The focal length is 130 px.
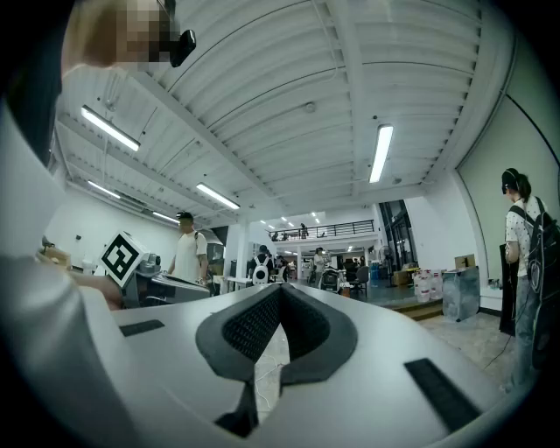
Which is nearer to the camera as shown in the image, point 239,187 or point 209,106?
point 209,106

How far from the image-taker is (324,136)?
1677 millimetres

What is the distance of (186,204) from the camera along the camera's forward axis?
383.1cm

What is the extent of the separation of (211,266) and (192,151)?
4.041 m

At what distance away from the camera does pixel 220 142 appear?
5.695 ft

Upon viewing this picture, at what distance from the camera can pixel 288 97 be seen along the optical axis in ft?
3.862

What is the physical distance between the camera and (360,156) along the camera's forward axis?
1903 millimetres

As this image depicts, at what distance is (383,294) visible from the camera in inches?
106.84

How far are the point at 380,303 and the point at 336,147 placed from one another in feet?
10.638

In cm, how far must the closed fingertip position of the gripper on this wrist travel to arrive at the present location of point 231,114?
196.1

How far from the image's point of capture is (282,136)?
170.7 centimetres

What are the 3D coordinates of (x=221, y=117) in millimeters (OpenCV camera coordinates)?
(-761, -1323, 1387)

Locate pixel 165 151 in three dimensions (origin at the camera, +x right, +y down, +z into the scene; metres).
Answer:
(-2.068, -1.220, 1.785)

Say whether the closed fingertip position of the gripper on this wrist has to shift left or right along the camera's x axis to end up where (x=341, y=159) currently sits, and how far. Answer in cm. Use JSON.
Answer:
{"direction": "right", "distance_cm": 107.3}

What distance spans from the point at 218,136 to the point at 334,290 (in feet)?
9.418

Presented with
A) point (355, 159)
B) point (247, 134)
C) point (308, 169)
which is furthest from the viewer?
point (308, 169)

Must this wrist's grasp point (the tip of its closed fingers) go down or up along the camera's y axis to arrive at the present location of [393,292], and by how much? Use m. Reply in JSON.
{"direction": "down", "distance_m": 1.934}

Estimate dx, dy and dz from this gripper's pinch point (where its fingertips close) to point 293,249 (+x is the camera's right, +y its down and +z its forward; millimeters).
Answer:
(554, 1215, 5292)

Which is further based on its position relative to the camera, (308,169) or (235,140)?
(308,169)

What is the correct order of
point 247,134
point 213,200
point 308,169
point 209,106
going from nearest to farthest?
point 209,106 → point 247,134 → point 308,169 → point 213,200

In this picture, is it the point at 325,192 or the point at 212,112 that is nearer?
the point at 212,112

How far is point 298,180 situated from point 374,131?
1666mm

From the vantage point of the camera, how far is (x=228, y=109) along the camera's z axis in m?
1.296

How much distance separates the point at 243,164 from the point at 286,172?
32.66 inches

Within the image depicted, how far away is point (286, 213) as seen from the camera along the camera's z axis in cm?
390.6

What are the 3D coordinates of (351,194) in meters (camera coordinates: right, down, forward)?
(1.836, -0.640, 3.160)

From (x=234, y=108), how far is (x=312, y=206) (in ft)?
9.540
